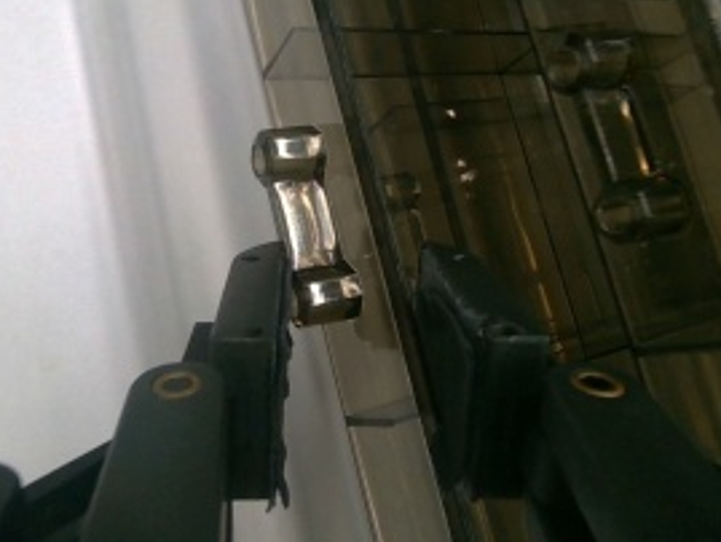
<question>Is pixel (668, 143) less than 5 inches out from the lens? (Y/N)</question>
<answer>Y.</answer>
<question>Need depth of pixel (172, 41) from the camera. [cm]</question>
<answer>16 centimetres.</answer>
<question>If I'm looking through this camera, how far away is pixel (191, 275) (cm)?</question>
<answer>15 centimetres.</answer>
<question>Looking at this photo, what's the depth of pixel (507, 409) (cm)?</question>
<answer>7 centimetres.</answer>
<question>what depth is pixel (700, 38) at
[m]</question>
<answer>0.09 metres.</answer>
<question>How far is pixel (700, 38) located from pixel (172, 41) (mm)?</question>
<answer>129 millimetres.</answer>
